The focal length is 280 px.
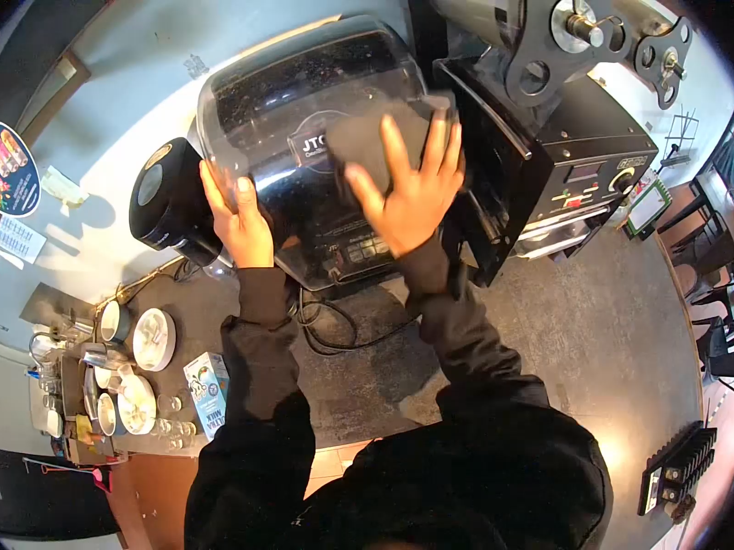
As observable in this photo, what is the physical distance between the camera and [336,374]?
54.0 centimetres

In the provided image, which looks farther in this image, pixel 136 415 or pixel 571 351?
pixel 136 415

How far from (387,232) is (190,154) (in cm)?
28.0

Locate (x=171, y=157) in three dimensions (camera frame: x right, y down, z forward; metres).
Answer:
(-0.268, -0.169, 0.298)

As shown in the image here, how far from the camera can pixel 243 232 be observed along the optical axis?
0.927 ft

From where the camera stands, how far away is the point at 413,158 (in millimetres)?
269

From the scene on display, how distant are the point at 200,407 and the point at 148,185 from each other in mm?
485

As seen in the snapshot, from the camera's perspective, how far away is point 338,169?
0.27m

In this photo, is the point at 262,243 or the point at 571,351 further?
the point at 571,351

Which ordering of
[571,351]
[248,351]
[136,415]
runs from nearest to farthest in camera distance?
[248,351]
[571,351]
[136,415]

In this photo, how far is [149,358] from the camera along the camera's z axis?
23.46 inches

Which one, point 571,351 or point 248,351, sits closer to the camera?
point 248,351

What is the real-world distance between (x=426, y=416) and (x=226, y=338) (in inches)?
15.83

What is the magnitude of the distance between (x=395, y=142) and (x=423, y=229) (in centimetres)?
10.3

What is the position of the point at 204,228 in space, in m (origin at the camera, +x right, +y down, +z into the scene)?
(-0.228, -0.068, 0.346)

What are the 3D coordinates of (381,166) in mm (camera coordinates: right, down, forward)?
(16, -107, 264)

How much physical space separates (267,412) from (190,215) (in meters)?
0.27

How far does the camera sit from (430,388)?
1.663 ft

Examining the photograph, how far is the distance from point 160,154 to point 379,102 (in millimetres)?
319

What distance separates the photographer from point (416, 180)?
0.27m

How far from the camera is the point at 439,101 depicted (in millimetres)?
229

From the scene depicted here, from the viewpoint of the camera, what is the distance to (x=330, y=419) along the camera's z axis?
0.51 m

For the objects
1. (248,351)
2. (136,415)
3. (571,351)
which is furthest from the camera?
(136,415)
